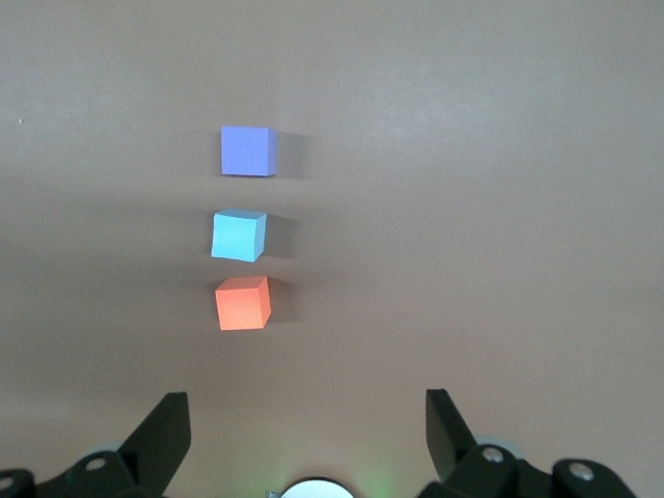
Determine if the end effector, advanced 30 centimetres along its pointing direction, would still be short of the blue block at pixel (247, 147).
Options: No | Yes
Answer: Yes
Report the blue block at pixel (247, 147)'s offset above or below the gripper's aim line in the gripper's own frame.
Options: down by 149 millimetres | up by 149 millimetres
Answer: up by 149 millimetres
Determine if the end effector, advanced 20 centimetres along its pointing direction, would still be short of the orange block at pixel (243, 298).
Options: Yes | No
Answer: Yes
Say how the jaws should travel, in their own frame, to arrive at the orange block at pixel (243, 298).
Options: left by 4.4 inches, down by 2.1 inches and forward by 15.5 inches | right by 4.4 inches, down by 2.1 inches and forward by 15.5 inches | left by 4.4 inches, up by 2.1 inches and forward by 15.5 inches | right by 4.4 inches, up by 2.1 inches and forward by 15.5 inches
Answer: left by 4.4 inches, down by 2.1 inches and forward by 15.5 inches
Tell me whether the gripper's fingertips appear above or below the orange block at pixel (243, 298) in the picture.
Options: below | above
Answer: below
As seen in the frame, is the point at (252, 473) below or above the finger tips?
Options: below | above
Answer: below
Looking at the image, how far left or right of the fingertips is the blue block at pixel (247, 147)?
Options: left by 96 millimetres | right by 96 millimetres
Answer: left by 96 millimetres
